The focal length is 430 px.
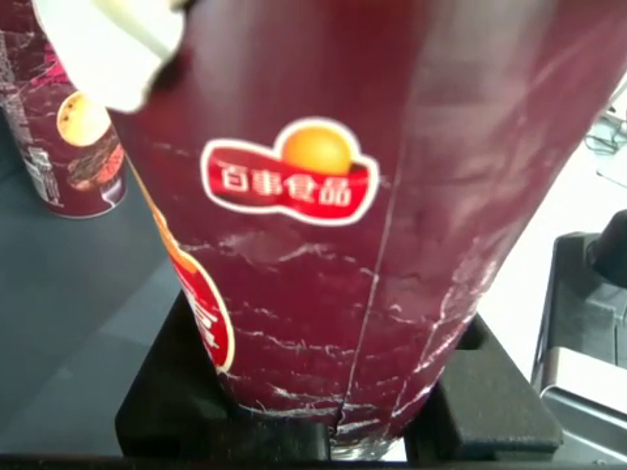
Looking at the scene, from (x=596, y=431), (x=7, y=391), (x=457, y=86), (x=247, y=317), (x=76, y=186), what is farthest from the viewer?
(x=596, y=431)

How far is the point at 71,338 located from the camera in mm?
262

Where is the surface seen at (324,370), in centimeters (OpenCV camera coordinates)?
(0.2, 2.0, 6.3)

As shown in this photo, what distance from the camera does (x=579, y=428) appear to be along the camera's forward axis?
415 millimetres

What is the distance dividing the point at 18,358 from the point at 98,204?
12.5 centimetres

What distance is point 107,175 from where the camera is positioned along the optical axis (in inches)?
12.21

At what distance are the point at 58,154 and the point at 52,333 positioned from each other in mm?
118

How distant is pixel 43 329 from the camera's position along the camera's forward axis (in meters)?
0.262

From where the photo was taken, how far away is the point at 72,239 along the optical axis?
12.23 inches

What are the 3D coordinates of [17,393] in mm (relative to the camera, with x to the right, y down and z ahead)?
(-172, 92, 233)

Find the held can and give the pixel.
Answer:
(383, 235)

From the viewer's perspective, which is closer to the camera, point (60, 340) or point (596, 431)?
point (60, 340)

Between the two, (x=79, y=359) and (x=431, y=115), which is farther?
(x=79, y=359)

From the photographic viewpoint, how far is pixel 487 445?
6.7 cm

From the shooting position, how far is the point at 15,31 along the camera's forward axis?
0.692ft

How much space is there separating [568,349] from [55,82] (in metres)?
0.496

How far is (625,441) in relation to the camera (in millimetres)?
404

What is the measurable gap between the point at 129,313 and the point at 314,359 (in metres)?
0.256
